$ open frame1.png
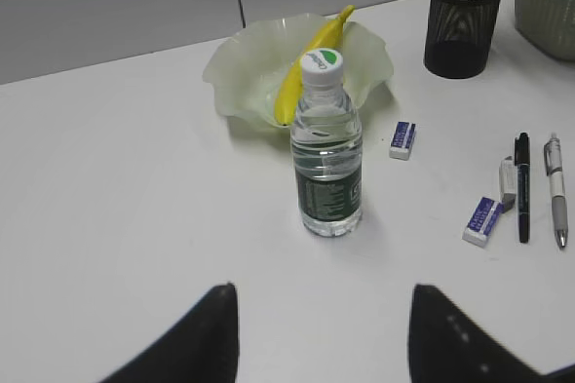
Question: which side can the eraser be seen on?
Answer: Right.

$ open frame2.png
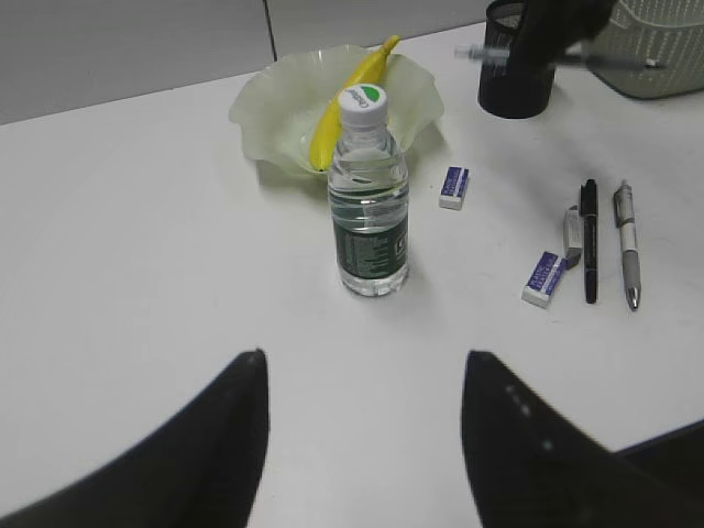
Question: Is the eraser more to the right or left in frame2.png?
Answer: Right.

